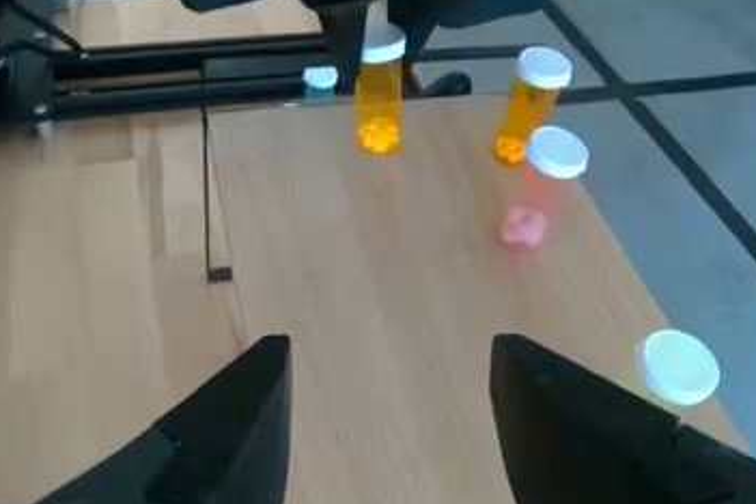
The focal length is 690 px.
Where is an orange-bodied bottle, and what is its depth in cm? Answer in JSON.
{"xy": [543, 65], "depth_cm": 34.3}
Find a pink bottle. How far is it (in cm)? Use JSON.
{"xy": [558, 154], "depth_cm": 30.1}
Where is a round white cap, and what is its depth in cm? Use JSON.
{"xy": [677, 365], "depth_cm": 23.0}
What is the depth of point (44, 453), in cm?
40.2
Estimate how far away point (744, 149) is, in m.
2.003
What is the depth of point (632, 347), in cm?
30.5
